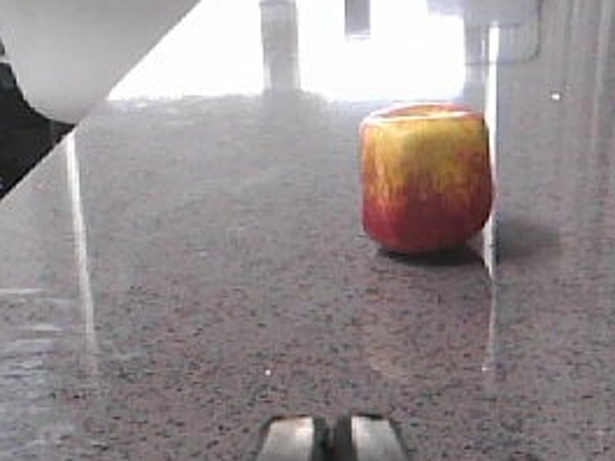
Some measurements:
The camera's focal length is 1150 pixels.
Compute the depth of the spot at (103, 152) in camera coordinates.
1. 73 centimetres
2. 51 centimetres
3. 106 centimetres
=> 1
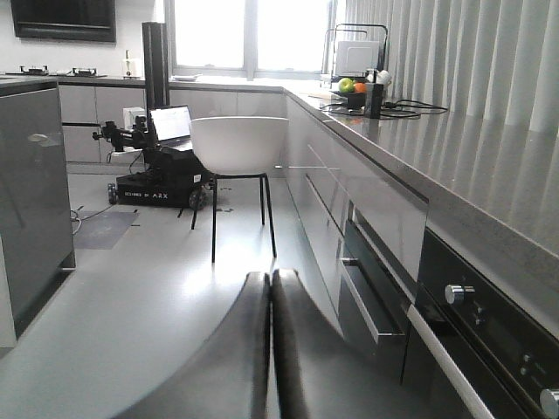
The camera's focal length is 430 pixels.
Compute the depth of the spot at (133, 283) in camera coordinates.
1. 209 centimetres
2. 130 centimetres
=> 1
